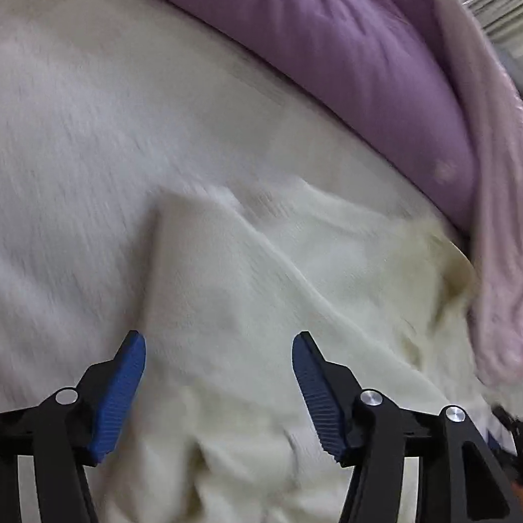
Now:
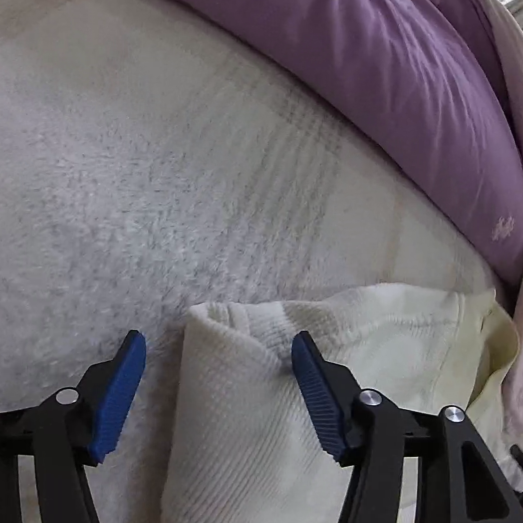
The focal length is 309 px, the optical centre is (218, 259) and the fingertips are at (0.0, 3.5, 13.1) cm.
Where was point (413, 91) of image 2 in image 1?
[343, 55]
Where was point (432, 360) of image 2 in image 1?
[377, 268]
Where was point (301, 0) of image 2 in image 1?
out of view
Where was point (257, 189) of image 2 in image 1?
[214, 122]
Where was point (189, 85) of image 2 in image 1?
[165, 53]
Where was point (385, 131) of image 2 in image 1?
[320, 86]
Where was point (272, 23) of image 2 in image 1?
[229, 8]
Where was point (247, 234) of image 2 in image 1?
[206, 149]
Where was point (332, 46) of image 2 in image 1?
[274, 23]
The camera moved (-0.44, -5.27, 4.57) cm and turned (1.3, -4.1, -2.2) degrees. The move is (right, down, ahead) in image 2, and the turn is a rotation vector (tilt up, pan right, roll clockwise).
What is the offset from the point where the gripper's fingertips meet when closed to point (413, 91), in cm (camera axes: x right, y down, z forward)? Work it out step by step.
In image 1: (343, 55)
Lens distortion: too large to triangulate
Depth by eye ≈ 16.3 cm
Right of the camera ≈ 13.9 cm
Down from the camera ≈ -12.0 cm
Offset = (right, down, depth) - fingertips = (13.9, -12.0, 16.3) - (0.0, 3.5, 13.1) = (13.9, -15.5, 3.2) cm
Between the fingers? no
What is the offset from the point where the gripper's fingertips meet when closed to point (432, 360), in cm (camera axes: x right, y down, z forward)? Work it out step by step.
In image 1: (377, 268)
Lens distortion: too large to triangulate
Depth by eye ≈ 17.8 cm
Right of the camera ≈ 15.7 cm
Down from the camera ≈ 7.5 cm
Offset = (right, down, depth) - fingertips = (15.7, 7.5, 17.8) - (0.0, 3.5, 13.1) = (15.7, 4.0, 4.7) cm
Between the fingers? no
